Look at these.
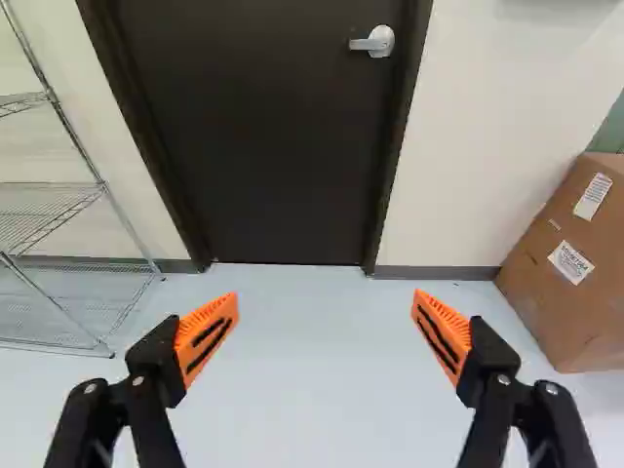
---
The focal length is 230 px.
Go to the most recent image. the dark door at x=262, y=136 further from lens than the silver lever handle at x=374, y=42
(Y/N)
Y
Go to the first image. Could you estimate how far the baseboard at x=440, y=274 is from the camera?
1.344 metres
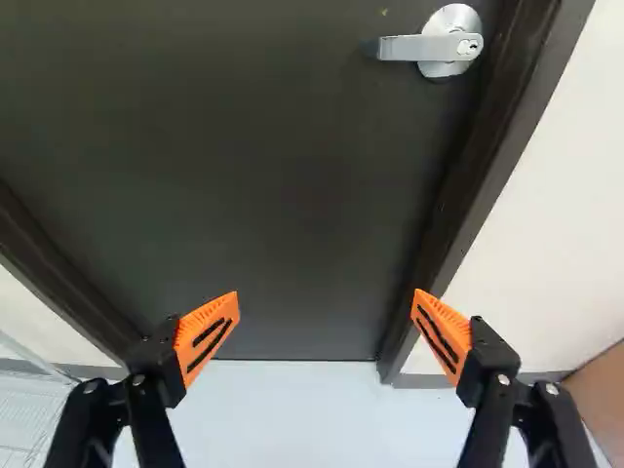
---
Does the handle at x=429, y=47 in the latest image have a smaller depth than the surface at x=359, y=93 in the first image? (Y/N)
Y
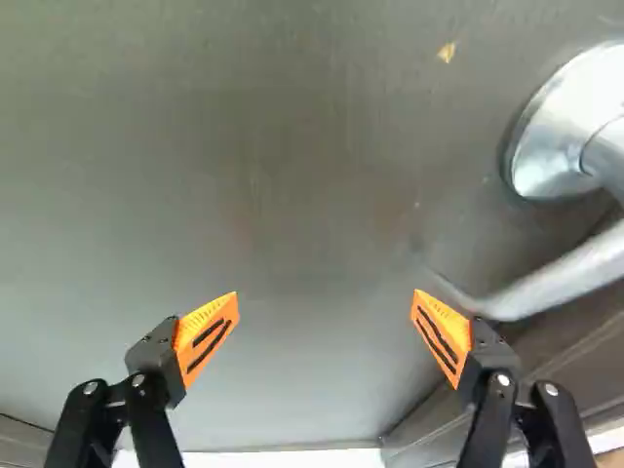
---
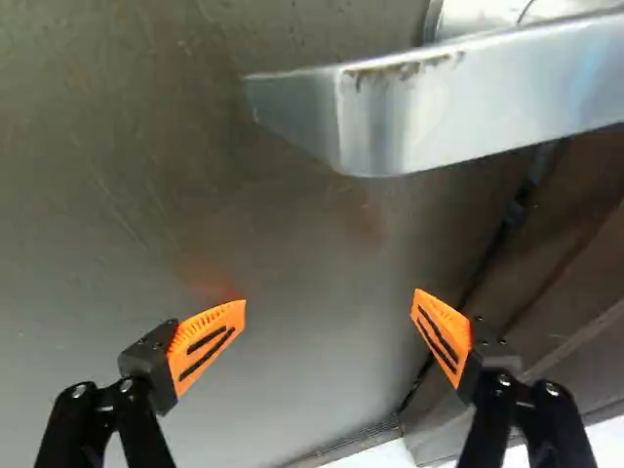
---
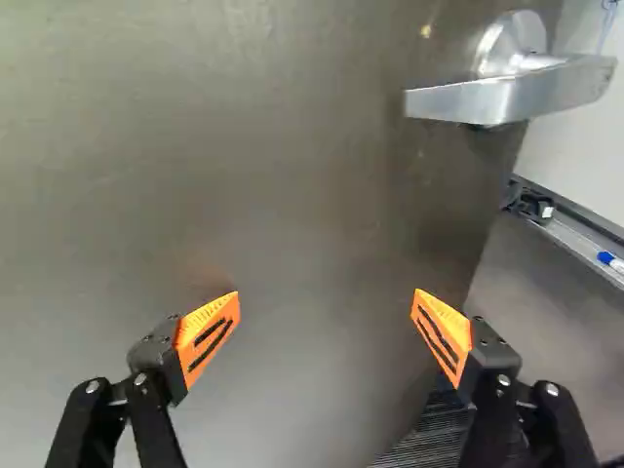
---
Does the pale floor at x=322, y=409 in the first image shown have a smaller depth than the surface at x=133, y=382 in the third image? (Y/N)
N
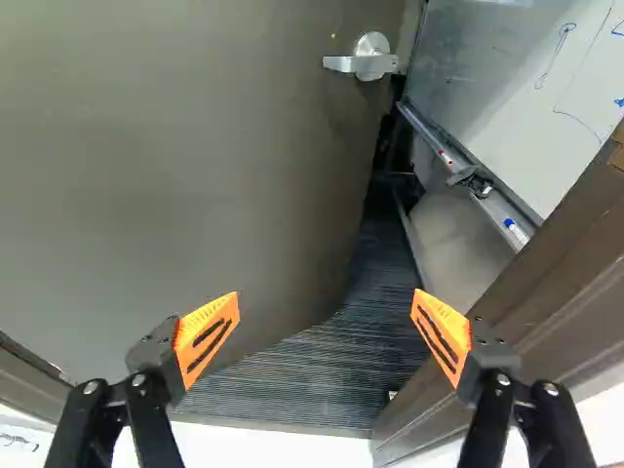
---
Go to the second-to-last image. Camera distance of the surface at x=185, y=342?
0.124 metres
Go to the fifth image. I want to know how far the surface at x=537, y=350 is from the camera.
0.803 metres
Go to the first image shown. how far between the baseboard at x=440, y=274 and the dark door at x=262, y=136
1.184 metres
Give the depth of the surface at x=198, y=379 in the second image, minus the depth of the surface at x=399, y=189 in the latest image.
-1.102 metres
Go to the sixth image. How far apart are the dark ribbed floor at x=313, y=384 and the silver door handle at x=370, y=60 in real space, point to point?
1.070 metres
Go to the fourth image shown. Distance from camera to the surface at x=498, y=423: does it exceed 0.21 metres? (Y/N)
N
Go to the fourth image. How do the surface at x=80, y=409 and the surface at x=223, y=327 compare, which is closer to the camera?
The surface at x=80, y=409
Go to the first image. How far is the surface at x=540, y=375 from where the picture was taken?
0.952 metres
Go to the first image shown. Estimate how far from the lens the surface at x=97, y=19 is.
0.678 metres
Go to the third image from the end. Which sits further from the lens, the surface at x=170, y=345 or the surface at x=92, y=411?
The surface at x=170, y=345
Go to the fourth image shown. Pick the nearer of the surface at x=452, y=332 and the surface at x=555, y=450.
The surface at x=555, y=450
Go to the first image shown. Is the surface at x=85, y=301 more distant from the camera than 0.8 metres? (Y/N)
Y
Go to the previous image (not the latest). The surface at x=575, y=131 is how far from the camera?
0.508 metres
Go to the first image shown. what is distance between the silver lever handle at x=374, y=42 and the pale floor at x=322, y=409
1.298 metres
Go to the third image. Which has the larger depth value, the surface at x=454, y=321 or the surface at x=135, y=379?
The surface at x=454, y=321
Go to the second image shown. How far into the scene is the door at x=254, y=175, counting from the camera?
0.471 metres
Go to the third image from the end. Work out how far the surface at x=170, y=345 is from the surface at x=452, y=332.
0.151 metres
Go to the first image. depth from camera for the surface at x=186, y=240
1.193 metres
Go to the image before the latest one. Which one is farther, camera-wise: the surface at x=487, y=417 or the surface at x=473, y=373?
The surface at x=473, y=373
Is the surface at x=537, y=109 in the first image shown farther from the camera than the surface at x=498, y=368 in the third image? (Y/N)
Y
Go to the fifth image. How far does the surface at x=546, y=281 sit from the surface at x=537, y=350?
0.252 metres
